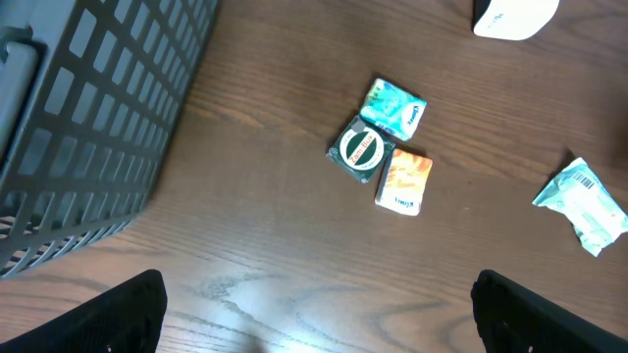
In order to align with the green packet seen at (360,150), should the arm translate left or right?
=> Right
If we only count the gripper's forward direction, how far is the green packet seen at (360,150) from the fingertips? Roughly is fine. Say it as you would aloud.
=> Three hundred three millimetres
